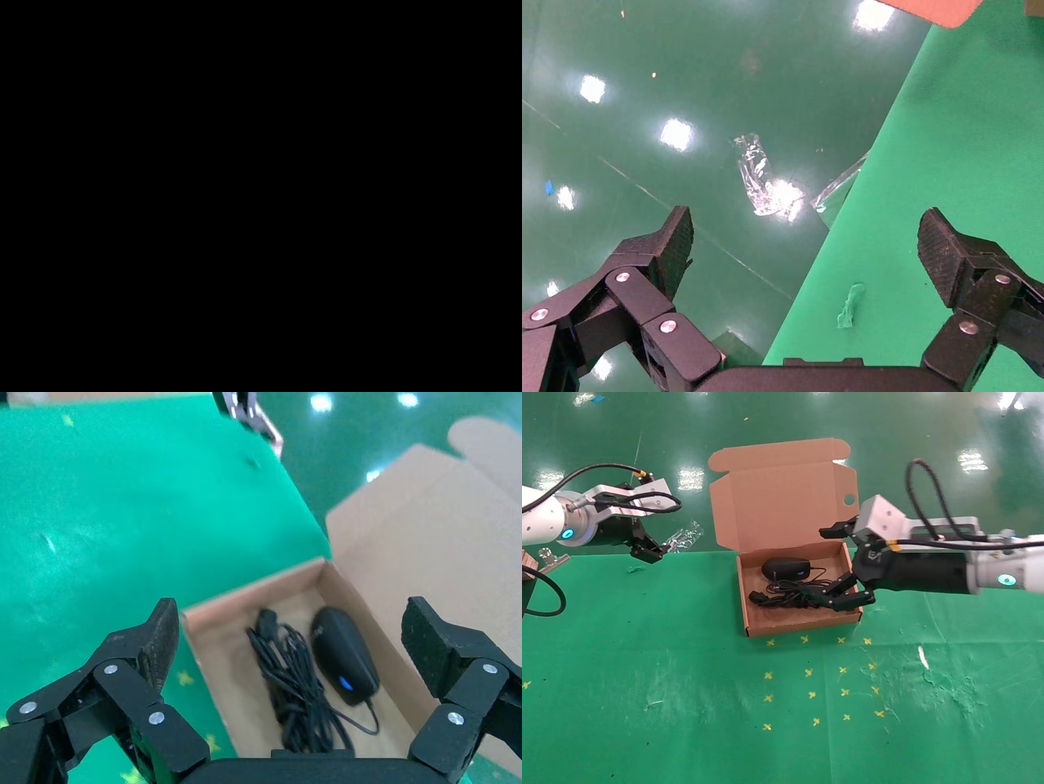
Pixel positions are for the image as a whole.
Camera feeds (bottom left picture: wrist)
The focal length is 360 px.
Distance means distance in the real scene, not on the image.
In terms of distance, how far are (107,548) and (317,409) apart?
135.3cm

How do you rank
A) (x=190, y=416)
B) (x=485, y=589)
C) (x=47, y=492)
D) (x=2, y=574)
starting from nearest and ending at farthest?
(x=485, y=589) → (x=2, y=574) → (x=47, y=492) → (x=190, y=416)

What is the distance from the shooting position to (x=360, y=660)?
0.35 metres

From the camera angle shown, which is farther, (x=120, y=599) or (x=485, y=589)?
(x=120, y=599)

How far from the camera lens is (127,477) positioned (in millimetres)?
495

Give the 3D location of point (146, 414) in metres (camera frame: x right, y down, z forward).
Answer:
(-0.184, -0.278, 0.576)

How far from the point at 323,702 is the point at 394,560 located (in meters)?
0.16

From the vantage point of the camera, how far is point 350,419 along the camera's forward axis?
1480mm

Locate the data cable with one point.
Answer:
(293, 687)

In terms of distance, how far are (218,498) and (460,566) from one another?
31.3cm

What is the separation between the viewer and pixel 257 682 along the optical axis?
366mm

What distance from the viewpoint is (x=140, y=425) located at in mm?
560

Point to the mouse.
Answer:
(344, 656)

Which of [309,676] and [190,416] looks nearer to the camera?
[309,676]

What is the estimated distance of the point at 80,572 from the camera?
1.322 feet

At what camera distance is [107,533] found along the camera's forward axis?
43.9 cm

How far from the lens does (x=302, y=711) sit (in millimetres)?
335

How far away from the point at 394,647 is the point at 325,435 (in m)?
1.26

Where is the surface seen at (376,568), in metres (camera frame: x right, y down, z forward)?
(0.117, -0.019, 0.358)
